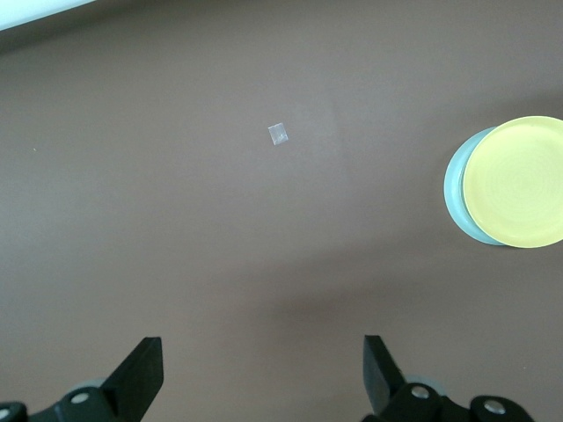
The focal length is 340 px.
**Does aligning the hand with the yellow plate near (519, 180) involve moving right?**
yes

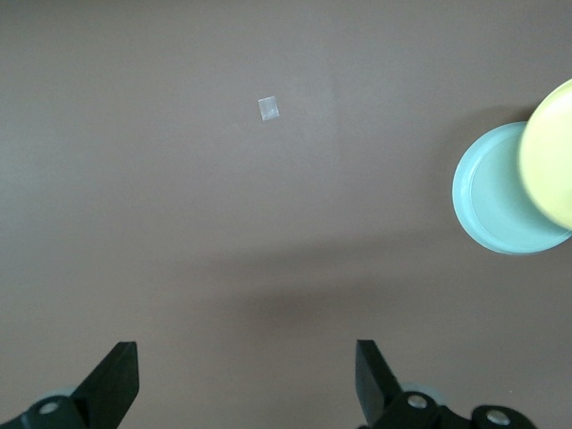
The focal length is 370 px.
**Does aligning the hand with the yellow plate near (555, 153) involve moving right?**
yes

